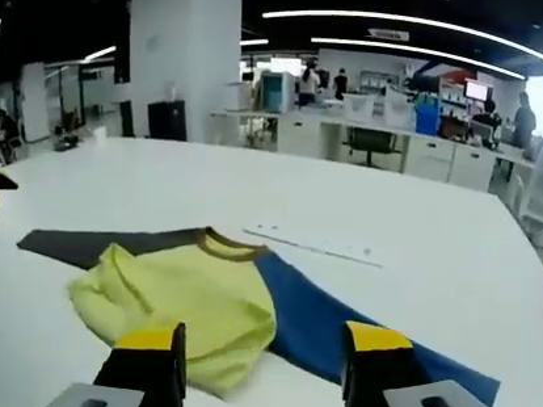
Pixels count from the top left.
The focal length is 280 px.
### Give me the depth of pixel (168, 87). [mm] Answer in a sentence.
Pixel (168, 87) has a depth from the camera of 2765 mm.

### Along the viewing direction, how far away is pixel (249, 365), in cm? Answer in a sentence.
In this image, the depth of pixel (249, 365) is roughly 27.1 cm.

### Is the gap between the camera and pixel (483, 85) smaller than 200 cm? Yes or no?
no

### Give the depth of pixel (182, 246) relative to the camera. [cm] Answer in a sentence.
The camera is separated from pixel (182, 246) by 50.6 cm.

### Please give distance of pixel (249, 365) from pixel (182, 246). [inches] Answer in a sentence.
As the crow flies, pixel (249, 365) to pixel (182, 246) is 11.5 in.

